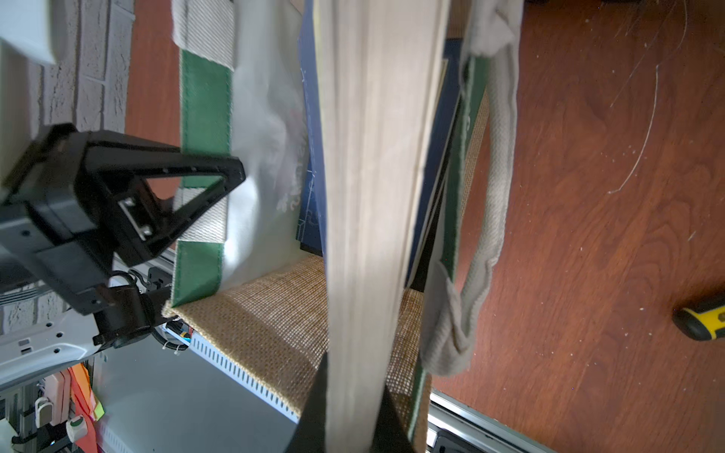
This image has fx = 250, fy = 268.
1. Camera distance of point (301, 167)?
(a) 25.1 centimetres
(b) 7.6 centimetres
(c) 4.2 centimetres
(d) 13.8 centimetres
(a) 25.1 centimetres
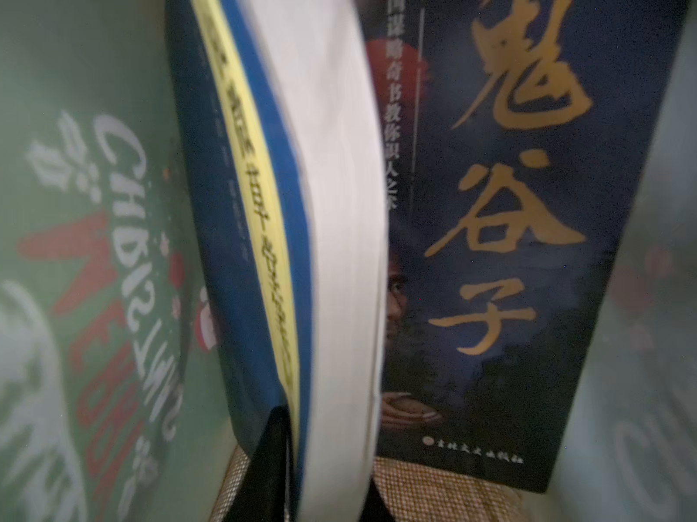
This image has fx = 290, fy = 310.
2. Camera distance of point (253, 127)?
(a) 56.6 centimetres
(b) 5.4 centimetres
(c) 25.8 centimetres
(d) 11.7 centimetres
(b) 5.4 centimetres
